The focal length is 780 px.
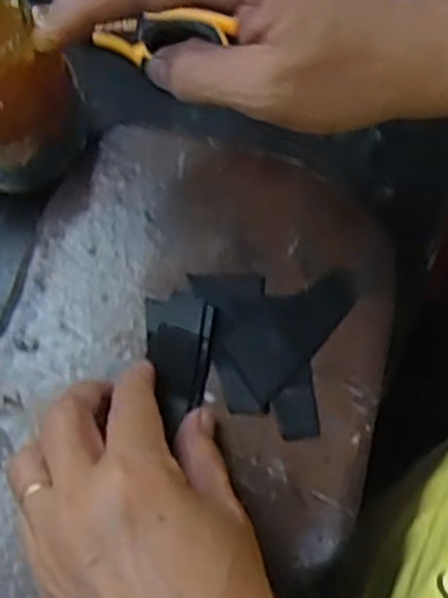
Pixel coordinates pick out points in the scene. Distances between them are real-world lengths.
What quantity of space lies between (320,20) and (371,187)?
0.457ft

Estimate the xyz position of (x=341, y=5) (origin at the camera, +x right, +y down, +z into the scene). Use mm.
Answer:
(40, -100, 273)

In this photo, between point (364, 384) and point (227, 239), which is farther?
point (227, 239)

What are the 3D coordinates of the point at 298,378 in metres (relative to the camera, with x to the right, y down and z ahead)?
(0.032, 0.034, 0.335)

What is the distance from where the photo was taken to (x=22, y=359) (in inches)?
13.62

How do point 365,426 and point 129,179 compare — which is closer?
point 365,426

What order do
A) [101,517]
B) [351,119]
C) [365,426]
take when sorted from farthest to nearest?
[365,426] → [351,119] → [101,517]

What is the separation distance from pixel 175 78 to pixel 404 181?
0.153m

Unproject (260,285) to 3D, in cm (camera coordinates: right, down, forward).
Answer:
(1.6, -0.6, 35.5)

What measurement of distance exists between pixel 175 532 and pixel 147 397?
0.221ft

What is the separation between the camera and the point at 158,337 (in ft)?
1.132

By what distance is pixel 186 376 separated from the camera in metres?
0.333

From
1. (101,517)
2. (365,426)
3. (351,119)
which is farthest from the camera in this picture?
(365,426)

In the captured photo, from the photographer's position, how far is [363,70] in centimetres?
28.1

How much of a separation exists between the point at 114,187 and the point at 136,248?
0.038 m

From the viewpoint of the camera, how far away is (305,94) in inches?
11.09

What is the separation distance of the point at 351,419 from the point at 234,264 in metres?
0.090

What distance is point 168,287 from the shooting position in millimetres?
358

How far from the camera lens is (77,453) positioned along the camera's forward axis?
269 mm

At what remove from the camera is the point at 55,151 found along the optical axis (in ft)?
1.245

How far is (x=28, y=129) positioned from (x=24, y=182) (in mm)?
33

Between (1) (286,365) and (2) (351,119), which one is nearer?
(2) (351,119)

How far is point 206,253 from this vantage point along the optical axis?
366 mm
